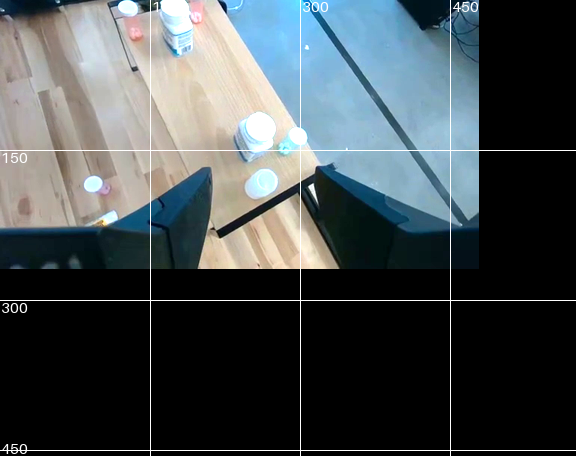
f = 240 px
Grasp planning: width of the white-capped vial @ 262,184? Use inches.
Best guess: 1.2 in.
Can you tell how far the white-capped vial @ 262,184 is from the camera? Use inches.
The white-capped vial @ 262,184 sits about 12.1 in away.
